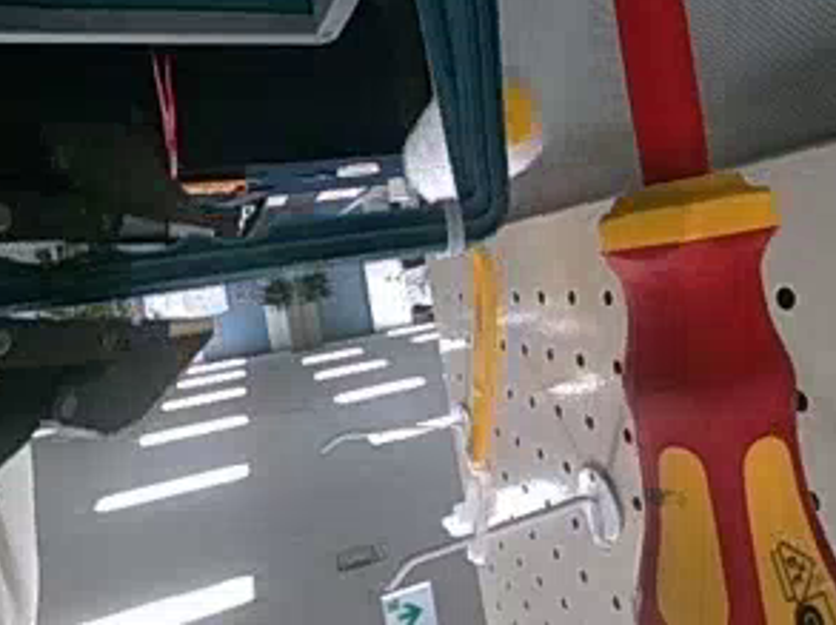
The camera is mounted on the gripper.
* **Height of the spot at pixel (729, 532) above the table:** 110 mm.
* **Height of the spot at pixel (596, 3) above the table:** 0 mm.
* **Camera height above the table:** 164 mm.
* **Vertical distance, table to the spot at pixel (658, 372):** 113 mm.
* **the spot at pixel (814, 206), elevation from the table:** 25 mm.
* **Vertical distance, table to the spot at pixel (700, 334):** 109 mm.
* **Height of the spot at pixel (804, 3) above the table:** 0 mm.
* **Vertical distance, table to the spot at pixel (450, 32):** 119 mm.
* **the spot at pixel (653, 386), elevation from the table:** 114 mm.
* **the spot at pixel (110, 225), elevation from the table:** 185 mm.
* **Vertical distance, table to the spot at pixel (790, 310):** 26 mm.
